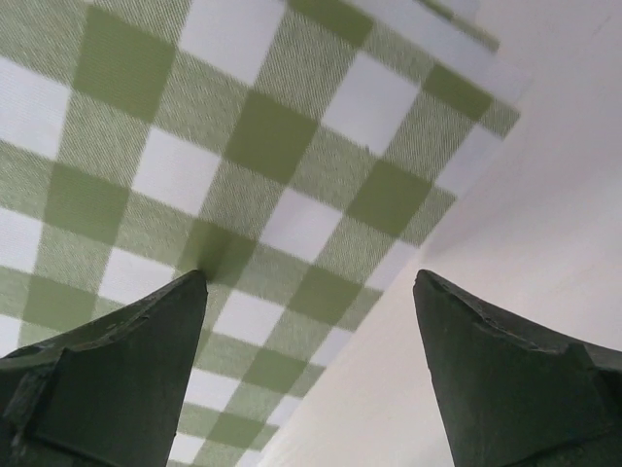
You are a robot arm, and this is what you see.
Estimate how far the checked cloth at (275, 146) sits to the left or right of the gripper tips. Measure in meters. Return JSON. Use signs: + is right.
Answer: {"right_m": -0.011}
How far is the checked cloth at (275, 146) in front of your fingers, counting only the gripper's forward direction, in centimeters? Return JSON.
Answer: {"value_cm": 2.4}
